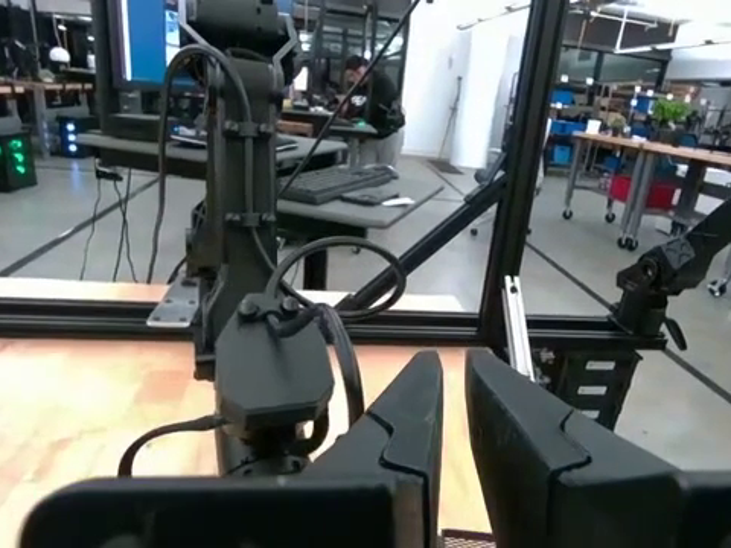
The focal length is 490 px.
Question: how far away is pixel 699,28 from the camera in this shot
I need it in centimetres. Number only.
Answer: 460.1

Question: Please tell me the depth of pixel 160,471 as seen from the camera. I need it in centimetres. Number only.
Answer: 41.7

Question: Pixel 169,387 and pixel 291,349: which is further from the camera?
Answer: pixel 169,387

Question: How much farther off is pixel 142,314 than pixel 207,469, in centimetres? Number only.
Answer: 22.2

Question: How far would I have to move to get from pixel 142,314 to pixel 291,349 in a straight line, in centimetres? Number only.
Answer: 44.5

Question: Checking: how far is pixel 143,297 from my camera right now, in centimetres? Number only.
Answer: 71.2

